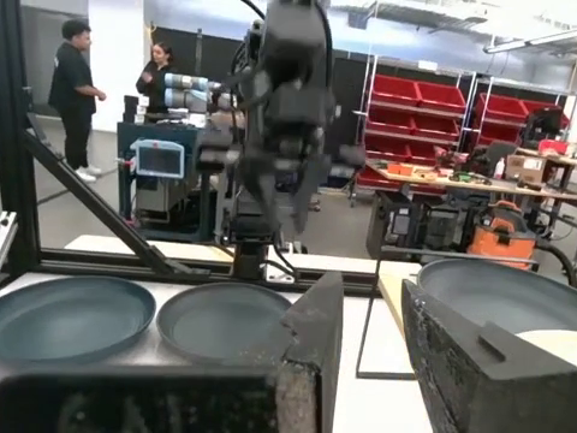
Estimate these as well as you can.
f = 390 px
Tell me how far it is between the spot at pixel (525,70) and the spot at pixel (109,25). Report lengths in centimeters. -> Approximately 490 cm.
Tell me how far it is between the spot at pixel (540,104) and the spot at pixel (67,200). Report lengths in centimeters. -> Approximately 479 cm.
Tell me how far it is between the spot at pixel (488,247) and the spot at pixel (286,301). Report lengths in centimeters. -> Approximately 256 cm.
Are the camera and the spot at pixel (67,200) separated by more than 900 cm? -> no
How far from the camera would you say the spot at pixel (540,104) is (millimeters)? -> That's 4019 mm.
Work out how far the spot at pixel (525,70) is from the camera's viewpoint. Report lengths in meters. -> Roughly 4.43 m.
